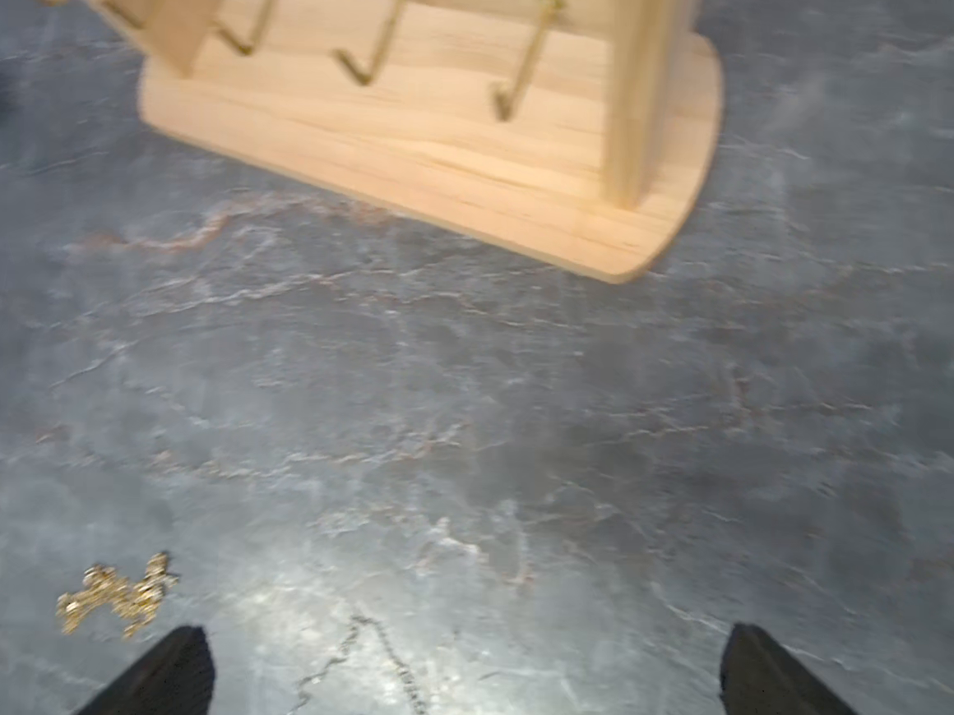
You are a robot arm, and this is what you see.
So if I just push forward from here, do I pass within 4 cm of the gold hook @ (507, 99)? (yes/no)
No.
Say how far the tool tip is from the jewelry display stand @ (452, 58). No need to be exact.
Distance is 20 cm.
Along the gripper's forward direction, how far do the fingertips have left to the gold hook @ (507, 99)? No need to be exact.
Roughly 16 cm ahead of the tips.
